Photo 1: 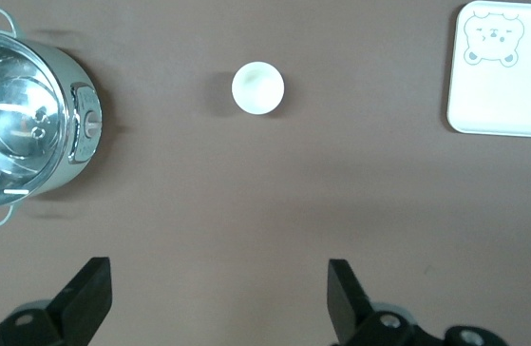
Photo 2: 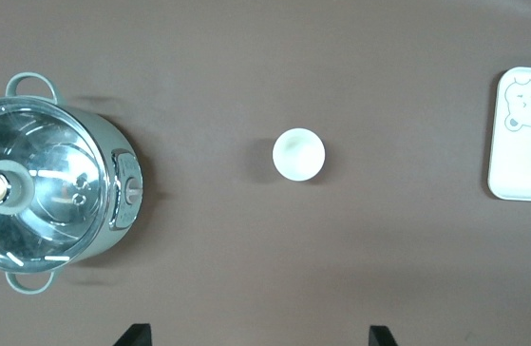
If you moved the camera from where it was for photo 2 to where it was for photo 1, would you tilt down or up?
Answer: down
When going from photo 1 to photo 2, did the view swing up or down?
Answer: up
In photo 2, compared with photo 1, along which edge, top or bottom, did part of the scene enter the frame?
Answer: top
